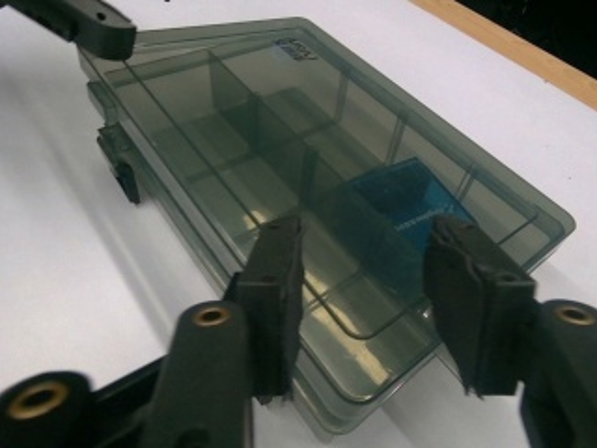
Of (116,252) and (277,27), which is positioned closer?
(116,252)

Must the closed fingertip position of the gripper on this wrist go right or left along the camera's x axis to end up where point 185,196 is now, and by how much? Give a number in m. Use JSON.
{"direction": "left", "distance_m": 0.058}

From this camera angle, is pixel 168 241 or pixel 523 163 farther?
pixel 523 163

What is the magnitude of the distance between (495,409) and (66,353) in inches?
6.76

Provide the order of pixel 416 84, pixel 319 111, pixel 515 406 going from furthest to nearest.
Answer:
pixel 416 84 > pixel 319 111 > pixel 515 406

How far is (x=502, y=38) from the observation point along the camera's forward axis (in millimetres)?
415

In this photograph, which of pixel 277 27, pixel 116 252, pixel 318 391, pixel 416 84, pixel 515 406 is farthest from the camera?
pixel 416 84

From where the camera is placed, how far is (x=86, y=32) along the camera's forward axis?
17.3 cm

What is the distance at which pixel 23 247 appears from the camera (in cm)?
19.2

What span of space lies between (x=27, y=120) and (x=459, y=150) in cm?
24.2

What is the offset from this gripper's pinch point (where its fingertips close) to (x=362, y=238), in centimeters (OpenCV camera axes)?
(1.1, 0.0, 7.1)

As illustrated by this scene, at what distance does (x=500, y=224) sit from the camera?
183 millimetres

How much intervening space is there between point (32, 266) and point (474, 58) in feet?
1.143

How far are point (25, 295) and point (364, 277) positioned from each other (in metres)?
0.145

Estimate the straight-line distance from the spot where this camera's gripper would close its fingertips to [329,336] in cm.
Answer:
7.4

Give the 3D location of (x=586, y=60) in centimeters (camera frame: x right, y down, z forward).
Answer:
(98.8, -56.1, 130.3)

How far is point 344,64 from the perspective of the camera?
0.239 m

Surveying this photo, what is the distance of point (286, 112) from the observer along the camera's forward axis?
0.875ft

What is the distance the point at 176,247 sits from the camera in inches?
7.78

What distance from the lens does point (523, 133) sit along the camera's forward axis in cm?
27.7

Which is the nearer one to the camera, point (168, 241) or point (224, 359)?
point (224, 359)

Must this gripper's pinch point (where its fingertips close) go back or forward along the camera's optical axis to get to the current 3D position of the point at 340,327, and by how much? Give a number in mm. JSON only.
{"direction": "forward", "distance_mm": 64}

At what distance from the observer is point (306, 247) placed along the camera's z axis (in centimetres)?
20.1

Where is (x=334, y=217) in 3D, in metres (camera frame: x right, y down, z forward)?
(0.018, -0.003, 0.196)

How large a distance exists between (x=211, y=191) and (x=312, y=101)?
0.104 meters

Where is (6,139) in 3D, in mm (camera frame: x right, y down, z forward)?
(-159, -47, 235)

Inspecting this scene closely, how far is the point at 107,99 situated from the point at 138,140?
0.097 ft
